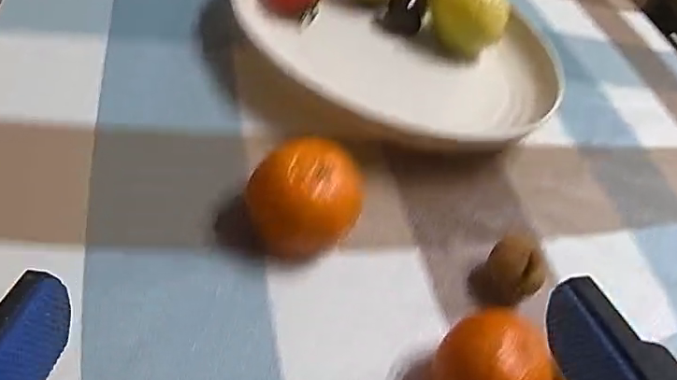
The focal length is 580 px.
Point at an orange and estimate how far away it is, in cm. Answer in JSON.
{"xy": [304, 197], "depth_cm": 22.6}
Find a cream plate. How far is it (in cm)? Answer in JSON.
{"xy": [408, 88], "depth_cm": 35.7}
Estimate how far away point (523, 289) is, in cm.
23.8
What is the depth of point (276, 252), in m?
0.24
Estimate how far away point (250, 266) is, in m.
0.23
